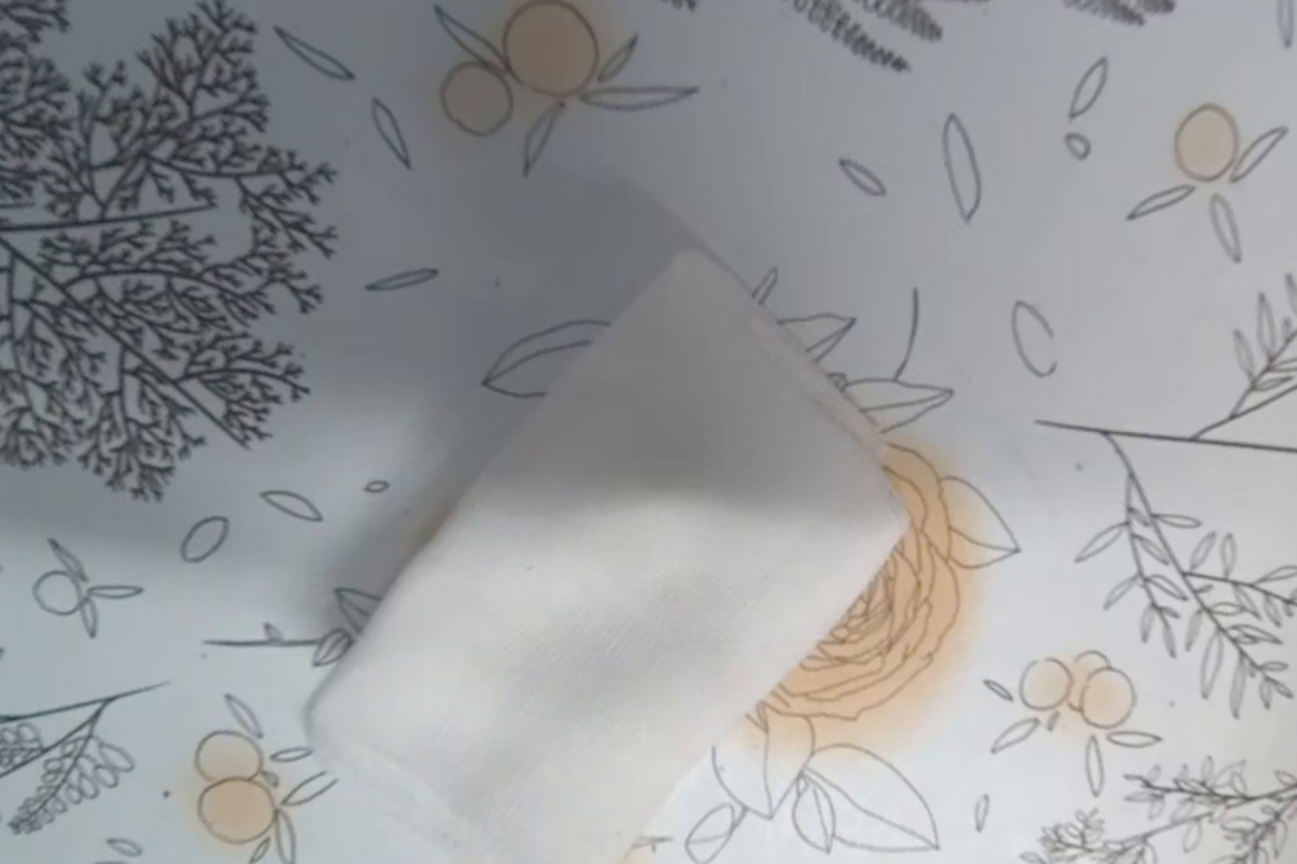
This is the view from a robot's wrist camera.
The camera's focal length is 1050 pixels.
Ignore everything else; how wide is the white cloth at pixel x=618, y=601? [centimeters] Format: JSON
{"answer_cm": 5.0}
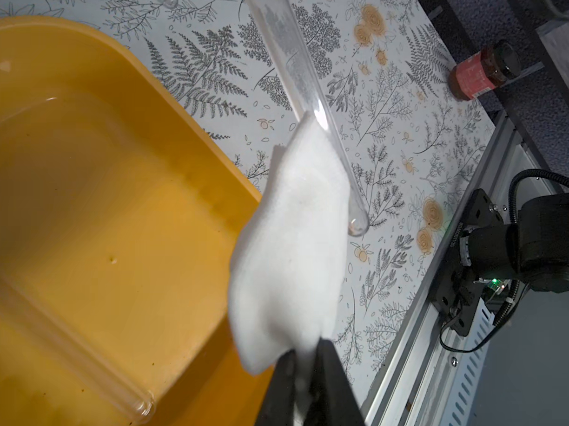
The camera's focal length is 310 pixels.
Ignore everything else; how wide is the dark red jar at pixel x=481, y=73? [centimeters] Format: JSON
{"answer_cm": 5.6}
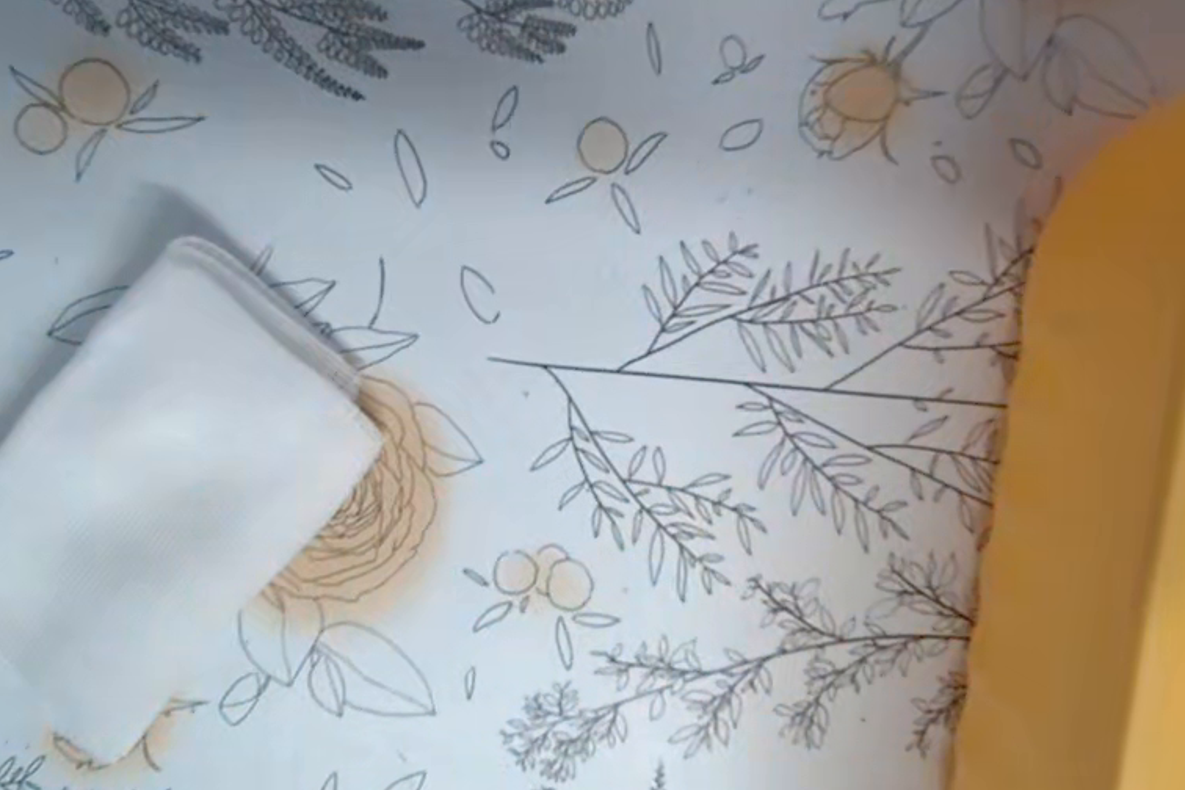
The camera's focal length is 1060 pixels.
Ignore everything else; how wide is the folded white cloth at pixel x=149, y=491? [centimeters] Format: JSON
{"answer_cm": 5.0}
